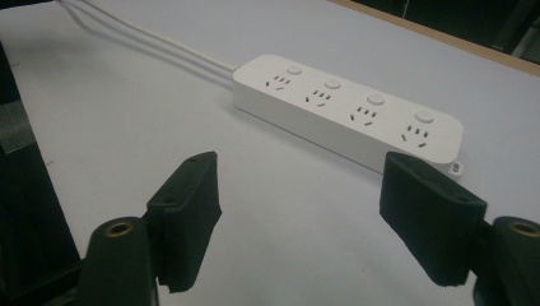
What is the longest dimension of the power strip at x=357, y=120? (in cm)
18.7 centimeters.
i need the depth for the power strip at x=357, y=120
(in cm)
22.0 centimeters.
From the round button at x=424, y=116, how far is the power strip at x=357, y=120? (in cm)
5.6 centimeters.
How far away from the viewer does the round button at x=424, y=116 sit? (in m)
0.223 meters.
